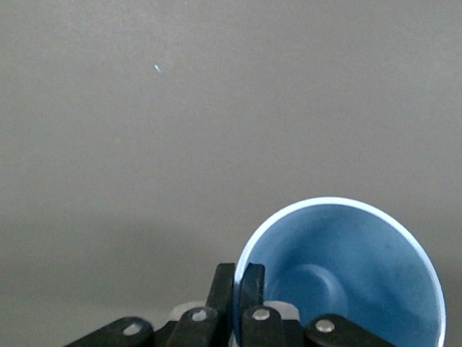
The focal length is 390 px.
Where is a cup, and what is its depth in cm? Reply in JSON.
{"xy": [335, 255], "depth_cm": 19.9}
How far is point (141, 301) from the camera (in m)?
0.375
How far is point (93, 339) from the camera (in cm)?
10.6
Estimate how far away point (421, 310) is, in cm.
15.0
